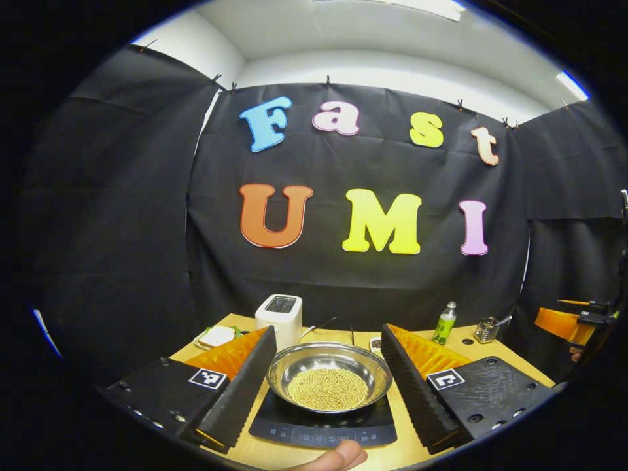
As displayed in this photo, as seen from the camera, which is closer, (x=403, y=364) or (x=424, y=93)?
(x=403, y=364)

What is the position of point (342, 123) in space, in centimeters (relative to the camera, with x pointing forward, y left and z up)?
(84.5, -12.1, 59.9)

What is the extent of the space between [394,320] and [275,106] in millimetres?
1295

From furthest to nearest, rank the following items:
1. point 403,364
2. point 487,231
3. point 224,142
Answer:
point 224,142
point 487,231
point 403,364

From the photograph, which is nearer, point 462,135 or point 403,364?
point 403,364

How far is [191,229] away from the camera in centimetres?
84.1

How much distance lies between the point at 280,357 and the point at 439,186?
3.084 ft

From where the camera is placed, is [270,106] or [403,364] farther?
[270,106]

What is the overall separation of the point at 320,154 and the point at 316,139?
9.2 centimetres

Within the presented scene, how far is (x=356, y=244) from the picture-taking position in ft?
2.765

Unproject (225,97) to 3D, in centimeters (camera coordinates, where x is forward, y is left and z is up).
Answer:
(87.3, 54.0, 90.4)

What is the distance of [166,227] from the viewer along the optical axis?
2.324 ft

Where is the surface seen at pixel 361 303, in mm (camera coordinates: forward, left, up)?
(818, -195, -323)

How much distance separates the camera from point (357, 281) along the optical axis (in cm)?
82.9

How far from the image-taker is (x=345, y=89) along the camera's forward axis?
84.6cm

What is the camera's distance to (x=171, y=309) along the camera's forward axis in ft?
2.227

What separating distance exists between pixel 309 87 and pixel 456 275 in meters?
1.324

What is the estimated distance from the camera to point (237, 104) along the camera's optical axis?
87.1 cm

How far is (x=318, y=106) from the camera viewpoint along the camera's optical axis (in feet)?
2.820

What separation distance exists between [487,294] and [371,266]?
2.039 feet

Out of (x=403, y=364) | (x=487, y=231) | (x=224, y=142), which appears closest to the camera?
(x=403, y=364)

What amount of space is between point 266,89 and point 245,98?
128 mm

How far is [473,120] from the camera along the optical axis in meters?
0.737
